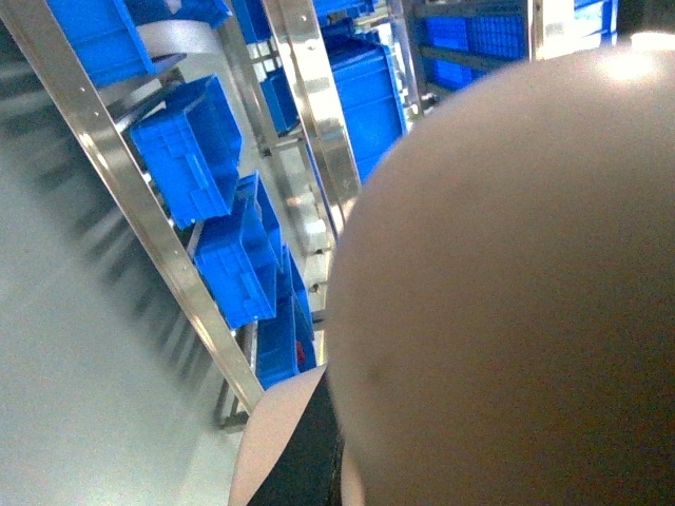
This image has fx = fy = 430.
What's the range from the camera to the spot at pixel (649, 329) (centimeters)? Format: JSON Answer: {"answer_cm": 4.9}
How far does the spot at pixel (232, 336) lie from the point of view of this shot (centimeters)? Format: JSON Answer: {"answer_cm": 143.9}
Find the distance between the spot at pixel (155, 172) and the camera. Measure in centimeters. Format: JSON Answer: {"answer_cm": 120.7}
